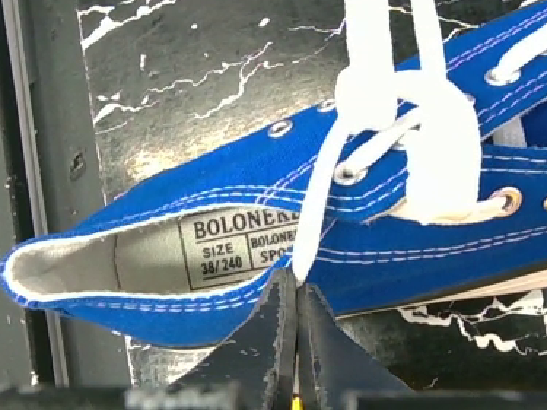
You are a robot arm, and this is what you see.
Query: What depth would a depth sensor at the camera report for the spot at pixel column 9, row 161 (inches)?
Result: 10.2 in
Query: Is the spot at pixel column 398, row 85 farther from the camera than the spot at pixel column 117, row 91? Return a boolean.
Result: false
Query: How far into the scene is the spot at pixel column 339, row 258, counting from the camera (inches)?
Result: 6.0 in
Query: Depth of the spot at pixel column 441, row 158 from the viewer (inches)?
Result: 4.9 in
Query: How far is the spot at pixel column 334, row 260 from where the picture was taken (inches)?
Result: 6.0 in
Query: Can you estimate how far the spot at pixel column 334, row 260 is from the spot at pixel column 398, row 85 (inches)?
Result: 1.9 in
